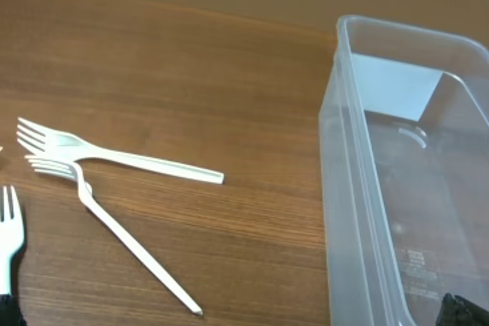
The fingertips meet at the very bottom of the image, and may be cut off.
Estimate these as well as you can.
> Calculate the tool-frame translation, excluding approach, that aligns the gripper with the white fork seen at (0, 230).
The gripper should go 146 mm left and 86 mm down.
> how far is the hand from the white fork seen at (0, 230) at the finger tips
Distance is 230 mm.
